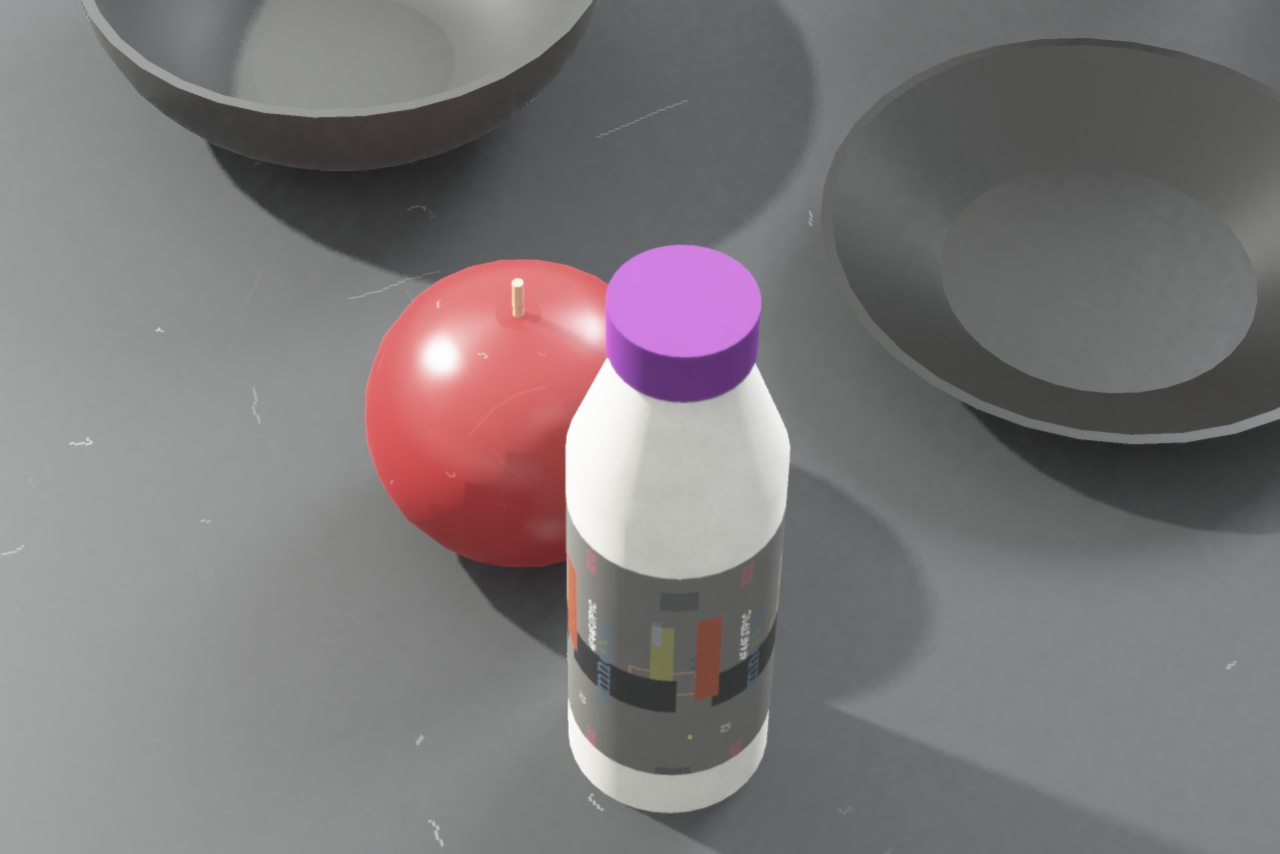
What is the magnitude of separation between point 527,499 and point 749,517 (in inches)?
3.46

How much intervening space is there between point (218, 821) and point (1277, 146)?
33.8 centimetres

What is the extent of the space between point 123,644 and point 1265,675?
0.269 m

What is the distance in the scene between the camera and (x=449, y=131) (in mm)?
732

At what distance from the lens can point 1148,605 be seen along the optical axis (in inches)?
26.66

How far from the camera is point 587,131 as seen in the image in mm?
785

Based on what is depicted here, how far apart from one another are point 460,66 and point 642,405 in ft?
0.884

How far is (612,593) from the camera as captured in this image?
58.3 cm

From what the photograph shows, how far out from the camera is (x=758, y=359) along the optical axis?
0.728m

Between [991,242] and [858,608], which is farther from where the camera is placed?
[991,242]

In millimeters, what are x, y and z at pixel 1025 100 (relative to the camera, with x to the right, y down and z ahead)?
(106, -90, 774)

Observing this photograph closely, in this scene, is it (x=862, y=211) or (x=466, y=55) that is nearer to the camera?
(x=862, y=211)

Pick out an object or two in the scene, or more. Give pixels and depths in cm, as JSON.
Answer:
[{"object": "plate", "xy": [1071, 237], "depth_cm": 75.4}]

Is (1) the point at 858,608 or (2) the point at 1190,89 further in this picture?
(2) the point at 1190,89

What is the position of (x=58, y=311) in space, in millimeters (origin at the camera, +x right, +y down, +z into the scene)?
(-152, -30, 736)

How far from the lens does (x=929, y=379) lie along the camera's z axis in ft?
2.280

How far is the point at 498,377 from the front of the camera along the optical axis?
63.5cm

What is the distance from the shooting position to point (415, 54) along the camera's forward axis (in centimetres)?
79.9
